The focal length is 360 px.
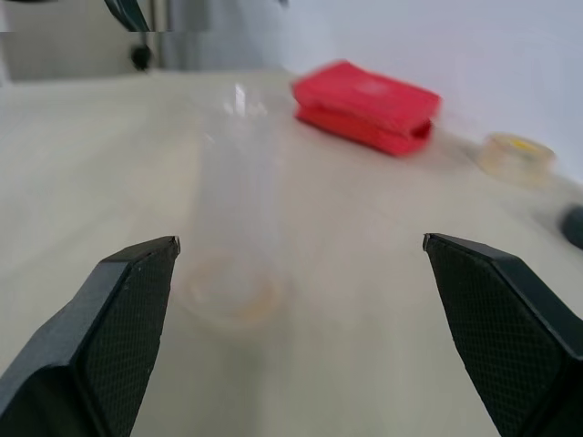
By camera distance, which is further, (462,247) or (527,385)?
(462,247)

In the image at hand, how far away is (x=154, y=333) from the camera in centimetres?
8.2

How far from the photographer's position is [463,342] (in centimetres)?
8.1

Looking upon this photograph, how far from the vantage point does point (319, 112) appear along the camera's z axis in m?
0.63

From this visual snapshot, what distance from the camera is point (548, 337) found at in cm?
5.9

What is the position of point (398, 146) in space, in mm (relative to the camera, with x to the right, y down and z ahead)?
(190, -118, 594)

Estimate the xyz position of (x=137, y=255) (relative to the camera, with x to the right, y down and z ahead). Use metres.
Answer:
(-0.032, 0.008, 0.078)

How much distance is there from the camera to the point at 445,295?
0.297ft

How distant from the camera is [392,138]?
59.0cm

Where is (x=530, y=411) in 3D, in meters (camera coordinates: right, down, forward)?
(0.043, 0.034, 0.061)

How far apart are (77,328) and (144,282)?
0.02 metres

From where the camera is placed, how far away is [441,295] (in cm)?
9.4

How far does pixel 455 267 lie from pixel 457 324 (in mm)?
13

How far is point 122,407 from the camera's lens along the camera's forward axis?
0.07m

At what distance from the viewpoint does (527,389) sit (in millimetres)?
62

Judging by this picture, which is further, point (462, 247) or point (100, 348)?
point (462, 247)

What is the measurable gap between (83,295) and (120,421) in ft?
0.08

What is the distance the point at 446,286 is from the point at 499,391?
1.06 inches

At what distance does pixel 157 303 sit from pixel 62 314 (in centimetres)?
2.4
